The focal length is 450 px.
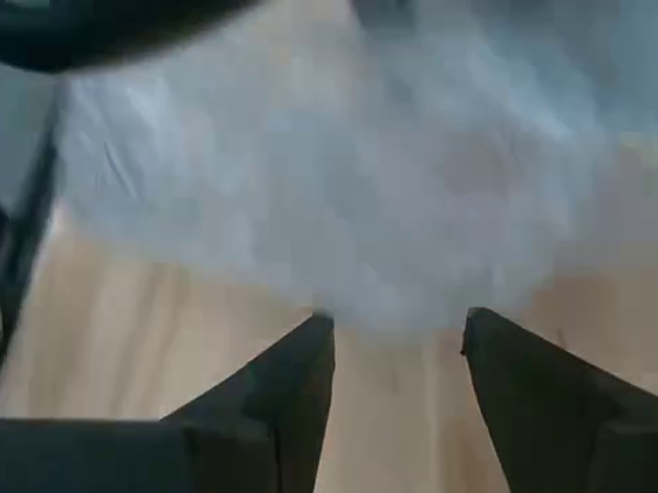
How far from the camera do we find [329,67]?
26.7cm

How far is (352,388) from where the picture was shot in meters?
0.19

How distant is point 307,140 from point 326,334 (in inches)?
6.85

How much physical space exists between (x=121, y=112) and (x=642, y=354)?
0.29 meters

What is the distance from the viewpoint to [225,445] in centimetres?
4.1

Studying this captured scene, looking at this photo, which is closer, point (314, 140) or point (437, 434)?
point (437, 434)

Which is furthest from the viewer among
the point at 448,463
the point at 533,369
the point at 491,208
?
the point at 491,208

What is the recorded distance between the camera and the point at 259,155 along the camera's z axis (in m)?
0.24

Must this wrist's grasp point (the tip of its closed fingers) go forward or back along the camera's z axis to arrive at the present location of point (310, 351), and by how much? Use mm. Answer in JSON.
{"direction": "back", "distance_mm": 29}

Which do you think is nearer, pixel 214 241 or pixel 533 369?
pixel 533 369

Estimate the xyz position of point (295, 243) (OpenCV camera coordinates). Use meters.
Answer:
(-0.016, -0.002, 0.221)

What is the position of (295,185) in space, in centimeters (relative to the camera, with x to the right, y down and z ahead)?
(-1.7, -3.2, 23.5)

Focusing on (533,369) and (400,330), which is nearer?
(533,369)

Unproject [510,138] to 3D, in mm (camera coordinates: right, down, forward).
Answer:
(99, -58, 235)

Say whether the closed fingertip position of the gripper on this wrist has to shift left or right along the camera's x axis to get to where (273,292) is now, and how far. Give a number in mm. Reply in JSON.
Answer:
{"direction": "left", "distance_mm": 44}

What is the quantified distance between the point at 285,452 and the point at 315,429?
21 mm

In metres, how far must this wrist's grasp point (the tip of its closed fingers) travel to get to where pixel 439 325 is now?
0.10

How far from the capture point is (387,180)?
23.1 centimetres

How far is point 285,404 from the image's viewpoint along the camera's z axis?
61mm

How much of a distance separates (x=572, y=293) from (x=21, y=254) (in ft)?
0.87

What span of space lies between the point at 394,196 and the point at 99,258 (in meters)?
0.15

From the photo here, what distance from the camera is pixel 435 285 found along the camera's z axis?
20.5 cm

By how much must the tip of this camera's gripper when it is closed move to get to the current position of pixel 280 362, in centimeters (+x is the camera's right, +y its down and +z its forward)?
(-2.6, 0.0, -3.3)

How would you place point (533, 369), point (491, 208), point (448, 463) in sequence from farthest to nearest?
point (491, 208) > point (448, 463) > point (533, 369)

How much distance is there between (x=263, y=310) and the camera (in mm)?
207

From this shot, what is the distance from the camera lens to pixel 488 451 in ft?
0.57

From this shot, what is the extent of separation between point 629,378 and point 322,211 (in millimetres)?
158
